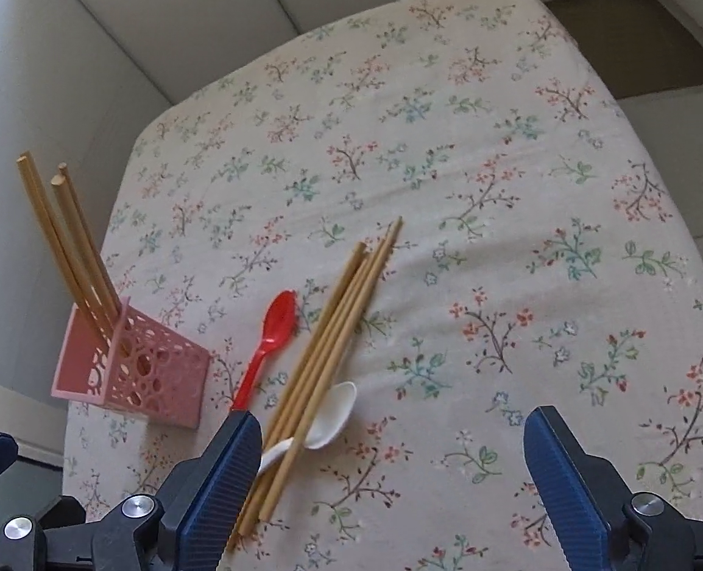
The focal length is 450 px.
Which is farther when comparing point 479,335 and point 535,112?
point 535,112

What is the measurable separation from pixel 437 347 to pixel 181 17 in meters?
0.954

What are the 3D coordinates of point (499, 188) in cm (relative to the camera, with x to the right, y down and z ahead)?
(10.5, -7.0, 31.0)

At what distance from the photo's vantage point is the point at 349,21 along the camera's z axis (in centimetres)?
48.7

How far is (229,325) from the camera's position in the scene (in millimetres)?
358

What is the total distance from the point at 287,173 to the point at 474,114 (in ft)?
0.589

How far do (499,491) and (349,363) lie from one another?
0.420 feet

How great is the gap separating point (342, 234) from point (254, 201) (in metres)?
0.113

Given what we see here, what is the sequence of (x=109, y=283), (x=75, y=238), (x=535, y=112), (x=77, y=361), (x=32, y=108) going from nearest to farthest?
(x=75, y=238)
(x=109, y=283)
(x=77, y=361)
(x=535, y=112)
(x=32, y=108)

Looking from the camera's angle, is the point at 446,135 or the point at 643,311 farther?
the point at 446,135

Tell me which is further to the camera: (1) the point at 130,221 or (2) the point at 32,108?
(2) the point at 32,108

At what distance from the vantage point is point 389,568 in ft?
0.752

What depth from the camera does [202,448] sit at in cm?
31.9

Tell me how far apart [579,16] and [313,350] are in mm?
946

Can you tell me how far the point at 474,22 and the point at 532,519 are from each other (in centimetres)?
45.2

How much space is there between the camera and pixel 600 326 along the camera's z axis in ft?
0.779

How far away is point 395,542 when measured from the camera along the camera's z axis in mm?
235

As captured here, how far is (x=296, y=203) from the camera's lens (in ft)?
1.301

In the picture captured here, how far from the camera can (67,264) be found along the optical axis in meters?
0.262

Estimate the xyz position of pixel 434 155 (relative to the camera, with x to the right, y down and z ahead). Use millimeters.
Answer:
(65, -105, 353)

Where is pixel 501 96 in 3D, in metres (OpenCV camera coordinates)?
(0.125, -0.163, 0.352)

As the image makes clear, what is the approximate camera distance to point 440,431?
10.03 inches

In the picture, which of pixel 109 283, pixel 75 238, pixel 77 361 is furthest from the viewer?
pixel 77 361
